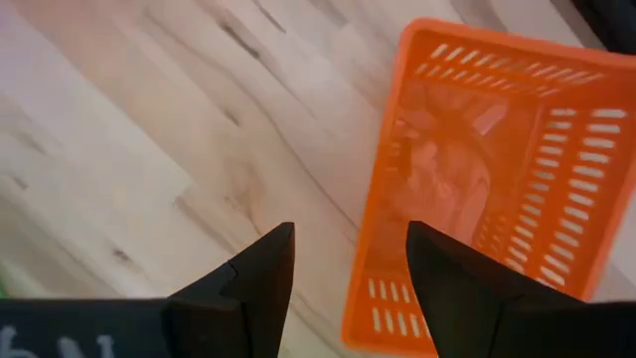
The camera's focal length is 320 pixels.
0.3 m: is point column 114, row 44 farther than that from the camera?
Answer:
No
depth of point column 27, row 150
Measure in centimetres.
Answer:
The camera is 20.0 cm from point column 27, row 150.
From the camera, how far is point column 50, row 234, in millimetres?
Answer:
Depth: 210 mm.
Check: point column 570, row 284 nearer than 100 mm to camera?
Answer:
No
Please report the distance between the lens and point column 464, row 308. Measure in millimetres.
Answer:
About 71 mm.
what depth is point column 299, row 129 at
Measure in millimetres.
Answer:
The camera is 199 mm from point column 299, row 129.
